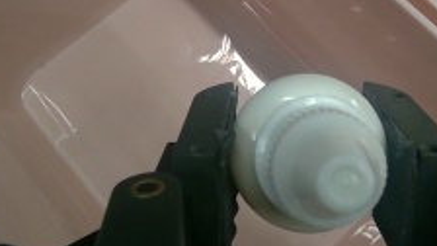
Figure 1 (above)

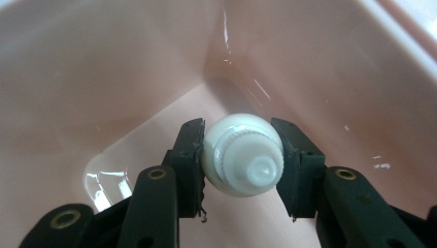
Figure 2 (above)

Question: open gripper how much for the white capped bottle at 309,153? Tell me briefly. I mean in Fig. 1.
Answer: Maybe 29 millimeters.

